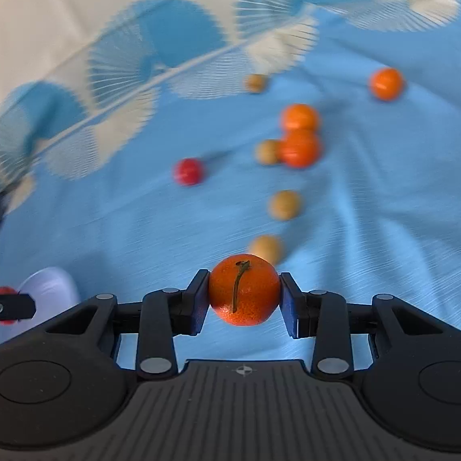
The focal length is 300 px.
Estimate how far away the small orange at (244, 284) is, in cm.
13.6
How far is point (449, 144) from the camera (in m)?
0.23
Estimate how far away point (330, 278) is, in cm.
21.0
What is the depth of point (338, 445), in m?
0.04
